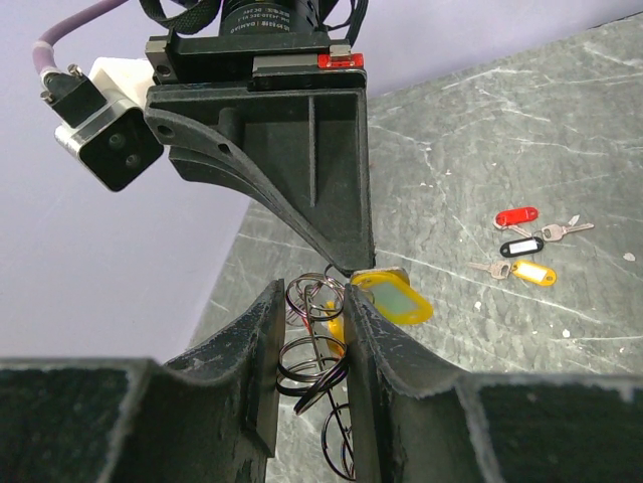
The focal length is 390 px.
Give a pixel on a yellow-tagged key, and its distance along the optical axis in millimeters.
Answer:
(392, 298), 157 millimeters

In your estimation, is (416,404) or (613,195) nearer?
(416,404)

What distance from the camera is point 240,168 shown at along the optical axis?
0.592 ft

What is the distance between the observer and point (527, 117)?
58.7cm

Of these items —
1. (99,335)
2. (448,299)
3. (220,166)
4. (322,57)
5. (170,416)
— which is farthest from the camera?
(99,335)

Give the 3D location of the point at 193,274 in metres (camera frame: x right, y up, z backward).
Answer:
(-0.239, -0.056, -0.740)

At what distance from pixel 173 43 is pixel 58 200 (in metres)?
0.493

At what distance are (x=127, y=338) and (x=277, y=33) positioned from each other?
58.9cm

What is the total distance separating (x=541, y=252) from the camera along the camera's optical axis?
0.463 meters

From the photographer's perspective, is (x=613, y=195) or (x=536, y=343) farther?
(x=613, y=195)

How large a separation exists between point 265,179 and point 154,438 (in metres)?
0.140

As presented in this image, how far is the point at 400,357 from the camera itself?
8.1 cm

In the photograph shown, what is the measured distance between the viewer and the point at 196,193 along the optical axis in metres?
0.758

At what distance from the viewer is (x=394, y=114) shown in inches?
30.12

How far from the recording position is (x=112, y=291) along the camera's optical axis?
2.006 ft

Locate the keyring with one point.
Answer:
(316, 337)

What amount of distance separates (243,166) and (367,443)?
13.1 centimetres

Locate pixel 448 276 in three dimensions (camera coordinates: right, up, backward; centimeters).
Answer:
(16.6, -4.1, -50.9)

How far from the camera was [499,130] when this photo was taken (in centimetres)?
60.3
